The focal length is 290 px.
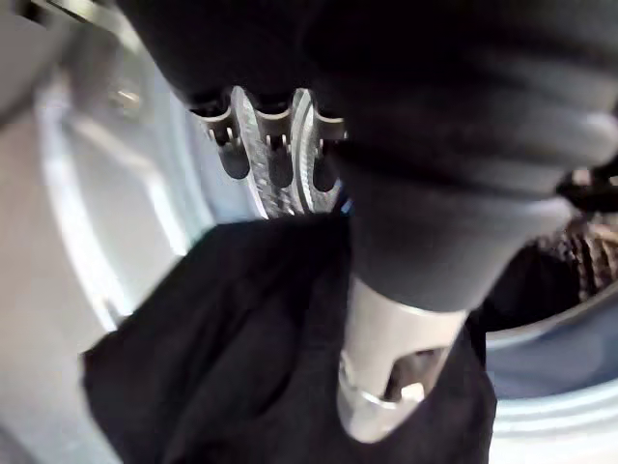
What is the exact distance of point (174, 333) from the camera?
14.9 cm

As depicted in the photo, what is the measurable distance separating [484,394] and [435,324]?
126 mm

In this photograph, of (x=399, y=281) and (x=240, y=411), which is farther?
(x=240, y=411)

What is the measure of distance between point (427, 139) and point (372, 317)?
43 mm

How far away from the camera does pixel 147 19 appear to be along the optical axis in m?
0.066

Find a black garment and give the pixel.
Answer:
(221, 347)

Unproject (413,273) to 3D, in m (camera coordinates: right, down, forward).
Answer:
(0.021, 0.007, 0.063)

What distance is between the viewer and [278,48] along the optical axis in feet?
0.212

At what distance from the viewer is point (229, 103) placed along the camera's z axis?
0.371ft

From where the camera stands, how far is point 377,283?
7.0 centimetres

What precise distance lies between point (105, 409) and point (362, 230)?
15.1cm

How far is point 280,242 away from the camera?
157 millimetres

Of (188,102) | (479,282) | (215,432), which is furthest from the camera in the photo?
(215,432)

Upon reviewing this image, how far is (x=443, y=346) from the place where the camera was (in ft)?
0.229

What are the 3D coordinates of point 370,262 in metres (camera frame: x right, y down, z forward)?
(0.013, 0.005, 0.069)

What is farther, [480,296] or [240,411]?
[240,411]

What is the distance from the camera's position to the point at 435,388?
14.2 centimetres

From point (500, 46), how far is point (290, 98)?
0.237ft
